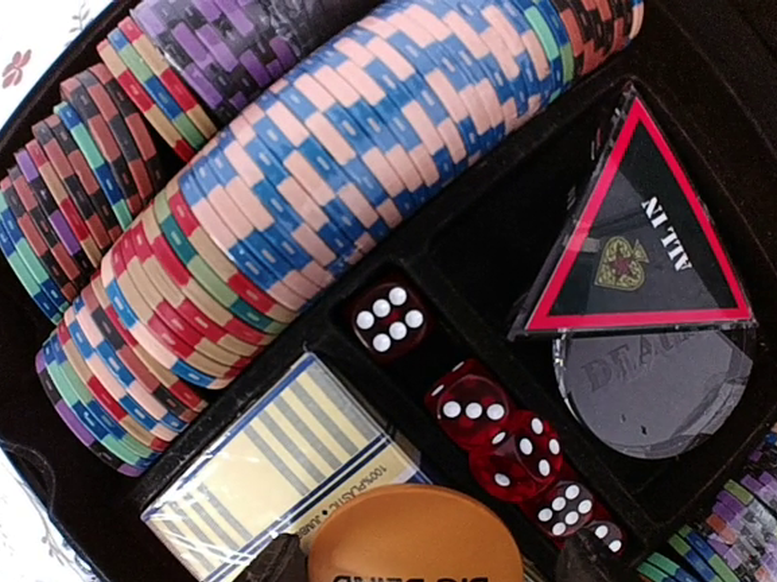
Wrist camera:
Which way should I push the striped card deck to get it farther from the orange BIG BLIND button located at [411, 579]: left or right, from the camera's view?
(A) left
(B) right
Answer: (A) left
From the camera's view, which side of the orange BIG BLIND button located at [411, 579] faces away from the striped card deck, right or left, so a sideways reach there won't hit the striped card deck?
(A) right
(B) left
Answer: (A) right
